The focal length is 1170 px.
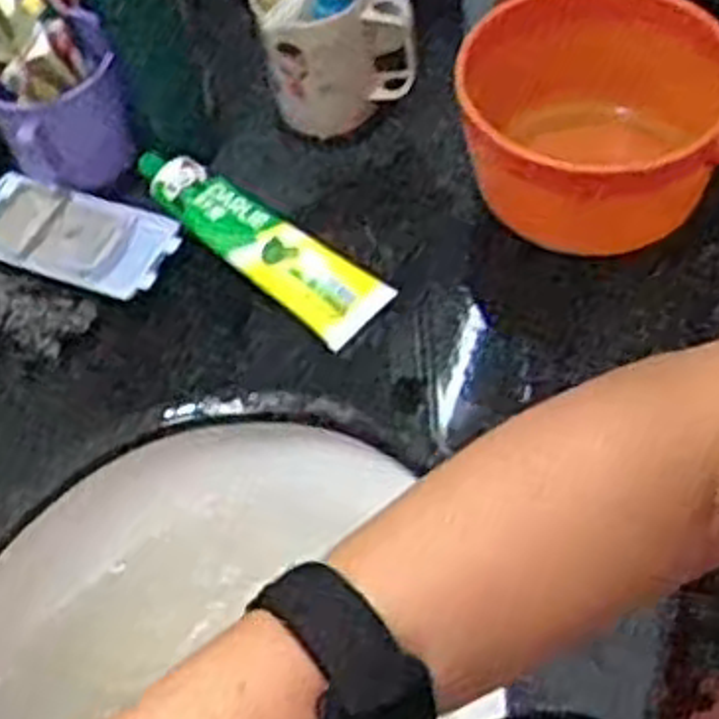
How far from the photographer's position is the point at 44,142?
2.536ft

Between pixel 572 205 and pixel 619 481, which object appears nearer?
pixel 619 481

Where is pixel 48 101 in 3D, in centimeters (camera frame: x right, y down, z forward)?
(-19.9, -16.5, 75.4)

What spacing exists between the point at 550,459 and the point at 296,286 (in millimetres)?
401

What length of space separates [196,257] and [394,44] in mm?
200

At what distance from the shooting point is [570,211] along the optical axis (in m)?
0.723

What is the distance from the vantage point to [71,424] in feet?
2.394

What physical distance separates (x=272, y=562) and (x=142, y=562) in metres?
0.082

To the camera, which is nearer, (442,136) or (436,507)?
(436,507)

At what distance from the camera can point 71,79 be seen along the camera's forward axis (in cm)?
75.3

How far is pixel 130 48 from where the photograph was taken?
75.2 centimetres

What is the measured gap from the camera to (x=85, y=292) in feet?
2.487

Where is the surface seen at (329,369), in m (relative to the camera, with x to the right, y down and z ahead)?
(-0.018, 0.006, 0.729)

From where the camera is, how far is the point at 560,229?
738 millimetres

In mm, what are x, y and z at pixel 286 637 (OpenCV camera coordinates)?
(-21, 80, 337)

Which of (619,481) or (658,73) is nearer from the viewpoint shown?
(619,481)

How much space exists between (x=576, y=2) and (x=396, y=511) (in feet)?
1.549

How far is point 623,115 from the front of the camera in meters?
0.800

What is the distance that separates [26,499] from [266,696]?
1.423 feet

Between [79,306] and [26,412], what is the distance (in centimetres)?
7.5

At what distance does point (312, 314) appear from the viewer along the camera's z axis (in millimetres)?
742

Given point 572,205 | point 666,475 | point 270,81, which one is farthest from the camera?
point 270,81

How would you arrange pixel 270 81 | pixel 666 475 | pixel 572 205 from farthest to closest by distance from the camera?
pixel 270 81, pixel 572 205, pixel 666 475
